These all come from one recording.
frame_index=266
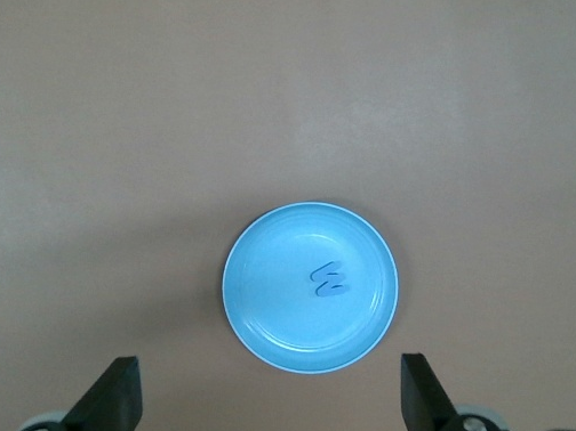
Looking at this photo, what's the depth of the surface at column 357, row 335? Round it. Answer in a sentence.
That's 51 centimetres.

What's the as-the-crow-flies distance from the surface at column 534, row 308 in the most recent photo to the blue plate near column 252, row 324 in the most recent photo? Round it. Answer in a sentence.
They're about 33 centimetres apart.

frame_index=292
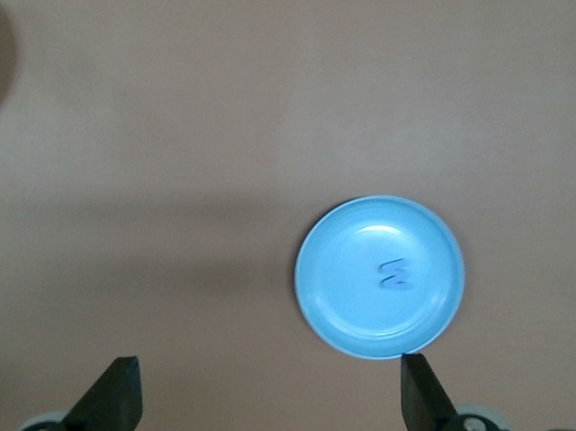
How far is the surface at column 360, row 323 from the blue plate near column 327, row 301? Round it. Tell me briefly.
Best guess: 5 centimetres.

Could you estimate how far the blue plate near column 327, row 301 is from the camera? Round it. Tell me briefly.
54 centimetres or so.

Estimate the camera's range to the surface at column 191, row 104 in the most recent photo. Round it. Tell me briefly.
Estimated at 54 centimetres.

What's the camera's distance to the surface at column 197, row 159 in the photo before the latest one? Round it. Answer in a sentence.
The surface at column 197, row 159 in the photo before the latest one sits about 51 centimetres away.

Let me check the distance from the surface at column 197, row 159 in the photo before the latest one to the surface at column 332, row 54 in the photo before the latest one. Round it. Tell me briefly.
Looks like 20 centimetres.

